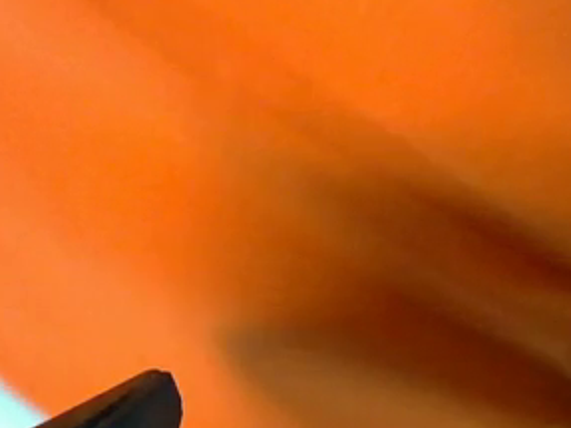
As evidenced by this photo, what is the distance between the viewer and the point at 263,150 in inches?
5.92

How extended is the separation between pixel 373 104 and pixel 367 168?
0.47 inches

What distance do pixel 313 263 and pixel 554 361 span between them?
0.050 m

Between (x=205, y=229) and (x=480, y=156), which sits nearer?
(x=480, y=156)

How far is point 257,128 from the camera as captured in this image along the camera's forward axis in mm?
149

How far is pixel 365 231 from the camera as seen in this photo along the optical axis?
0.147 m

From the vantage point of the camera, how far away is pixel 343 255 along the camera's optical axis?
0.151 m

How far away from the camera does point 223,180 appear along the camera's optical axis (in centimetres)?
15.8

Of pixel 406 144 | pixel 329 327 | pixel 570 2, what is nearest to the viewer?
pixel 570 2

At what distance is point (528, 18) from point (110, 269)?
10.9 cm

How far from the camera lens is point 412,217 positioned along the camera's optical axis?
141 millimetres

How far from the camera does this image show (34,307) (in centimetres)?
20.3

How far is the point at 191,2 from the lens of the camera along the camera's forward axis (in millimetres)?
145

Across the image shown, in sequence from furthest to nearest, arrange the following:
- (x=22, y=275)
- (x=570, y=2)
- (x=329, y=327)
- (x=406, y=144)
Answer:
(x=22, y=275) → (x=329, y=327) → (x=406, y=144) → (x=570, y=2)

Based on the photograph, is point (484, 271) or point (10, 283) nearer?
point (484, 271)

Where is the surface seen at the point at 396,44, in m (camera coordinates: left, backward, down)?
(-0.018, -0.130, -0.028)

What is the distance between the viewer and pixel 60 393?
0.700ft

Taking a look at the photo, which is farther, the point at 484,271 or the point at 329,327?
the point at 329,327

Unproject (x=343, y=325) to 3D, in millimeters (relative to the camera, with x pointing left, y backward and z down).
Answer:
(-12, -157, 23)

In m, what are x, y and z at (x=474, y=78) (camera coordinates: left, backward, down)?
(-0.031, -0.126, -0.022)
